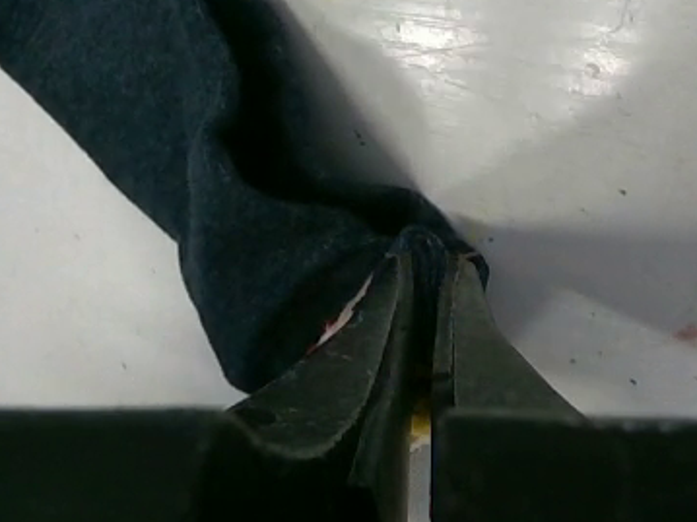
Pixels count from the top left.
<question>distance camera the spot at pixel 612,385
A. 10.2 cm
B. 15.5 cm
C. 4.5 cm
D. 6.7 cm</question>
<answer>B</answer>
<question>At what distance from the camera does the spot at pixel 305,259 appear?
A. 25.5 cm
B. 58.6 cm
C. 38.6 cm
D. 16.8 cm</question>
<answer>D</answer>
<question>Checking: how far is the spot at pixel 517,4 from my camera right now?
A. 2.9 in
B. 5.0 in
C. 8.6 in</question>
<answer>B</answer>
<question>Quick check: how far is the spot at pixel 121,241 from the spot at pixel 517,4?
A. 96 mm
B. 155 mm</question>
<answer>B</answer>
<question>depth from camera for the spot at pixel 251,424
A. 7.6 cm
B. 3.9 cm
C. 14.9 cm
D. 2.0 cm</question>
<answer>A</answer>
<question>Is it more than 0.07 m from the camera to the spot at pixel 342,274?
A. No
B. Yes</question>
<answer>B</answer>
